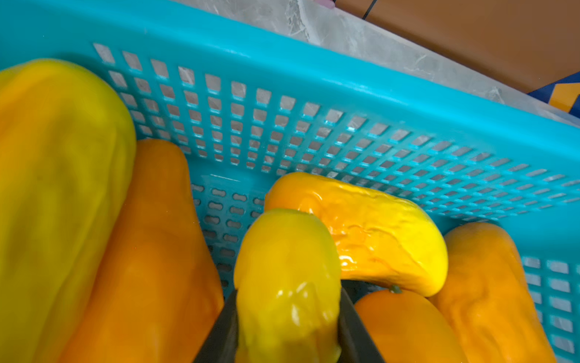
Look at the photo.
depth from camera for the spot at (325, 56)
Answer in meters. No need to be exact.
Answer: approx. 0.09 m
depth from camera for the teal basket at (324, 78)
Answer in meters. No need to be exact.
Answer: approx. 0.09 m
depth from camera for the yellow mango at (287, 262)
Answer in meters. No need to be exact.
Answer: approx. 0.08 m
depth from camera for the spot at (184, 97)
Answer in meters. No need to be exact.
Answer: approx. 0.11 m
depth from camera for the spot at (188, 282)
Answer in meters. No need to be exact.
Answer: approx. 0.12 m
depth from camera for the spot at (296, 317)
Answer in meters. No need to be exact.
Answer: approx. 0.07 m
